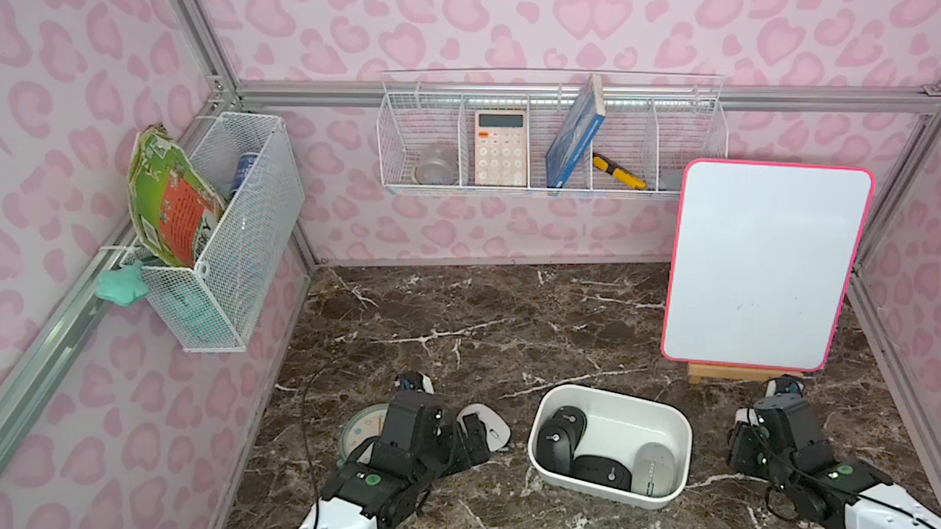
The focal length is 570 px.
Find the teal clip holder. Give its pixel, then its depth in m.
(130, 288), 0.638 m
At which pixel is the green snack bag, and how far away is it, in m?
(170, 203), 0.751 m
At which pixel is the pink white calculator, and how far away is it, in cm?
(501, 142), 96.6 cm
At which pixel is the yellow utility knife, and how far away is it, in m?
(624, 176), 0.998 m
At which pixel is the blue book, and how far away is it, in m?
(567, 150), 0.927 m
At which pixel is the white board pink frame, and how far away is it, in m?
(762, 266), 0.927 m
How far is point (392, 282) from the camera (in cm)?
120.5
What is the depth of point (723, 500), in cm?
90.1
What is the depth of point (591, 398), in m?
0.972
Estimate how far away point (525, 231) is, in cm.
121.4
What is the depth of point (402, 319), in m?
1.143
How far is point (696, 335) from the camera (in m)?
0.991
